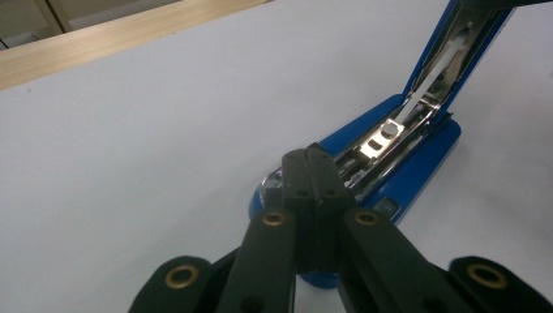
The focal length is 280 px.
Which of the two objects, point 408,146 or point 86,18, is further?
point 86,18

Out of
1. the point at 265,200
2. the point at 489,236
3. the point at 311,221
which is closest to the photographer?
the point at 311,221

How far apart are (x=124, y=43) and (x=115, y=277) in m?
0.234

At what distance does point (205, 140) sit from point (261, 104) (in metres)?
0.046

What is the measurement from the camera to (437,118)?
0.154 metres

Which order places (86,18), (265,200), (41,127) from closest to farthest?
(265,200), (41,127), (86,18)

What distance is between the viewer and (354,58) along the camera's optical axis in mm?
233

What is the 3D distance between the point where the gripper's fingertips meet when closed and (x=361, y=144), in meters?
0.042

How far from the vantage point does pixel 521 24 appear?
290mm

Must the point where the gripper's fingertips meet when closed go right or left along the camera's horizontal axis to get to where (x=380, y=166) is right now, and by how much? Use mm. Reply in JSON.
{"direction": "right", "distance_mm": 39}

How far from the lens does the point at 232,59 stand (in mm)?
222

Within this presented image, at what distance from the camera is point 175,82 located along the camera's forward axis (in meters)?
0.199

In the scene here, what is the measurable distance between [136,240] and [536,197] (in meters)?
0.208

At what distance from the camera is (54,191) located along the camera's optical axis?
14.0cm

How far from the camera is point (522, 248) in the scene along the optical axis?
135 millimetres

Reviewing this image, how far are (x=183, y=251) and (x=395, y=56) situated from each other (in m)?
0.221

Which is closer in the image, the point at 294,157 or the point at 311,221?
the point at 311,221

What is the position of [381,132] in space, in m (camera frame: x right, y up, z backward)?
(0.052, 0.012, -0.140)

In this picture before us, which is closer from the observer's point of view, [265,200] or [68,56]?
[265,200]

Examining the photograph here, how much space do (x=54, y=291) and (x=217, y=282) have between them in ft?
0.315

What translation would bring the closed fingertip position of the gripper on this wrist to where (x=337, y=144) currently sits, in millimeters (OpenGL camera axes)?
(22, 14, -37)

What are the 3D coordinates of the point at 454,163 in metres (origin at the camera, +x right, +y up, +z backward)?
(0.105, -0.004, -0.166)

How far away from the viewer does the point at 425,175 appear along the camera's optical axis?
148 millimetres

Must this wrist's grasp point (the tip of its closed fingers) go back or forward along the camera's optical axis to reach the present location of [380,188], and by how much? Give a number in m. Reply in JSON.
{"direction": "forward", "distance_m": 0.021}

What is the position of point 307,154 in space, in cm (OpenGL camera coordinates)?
(1.2, 0.1, -11.1)

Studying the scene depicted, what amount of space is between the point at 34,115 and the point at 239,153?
0.425 ft

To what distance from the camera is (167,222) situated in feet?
0.437
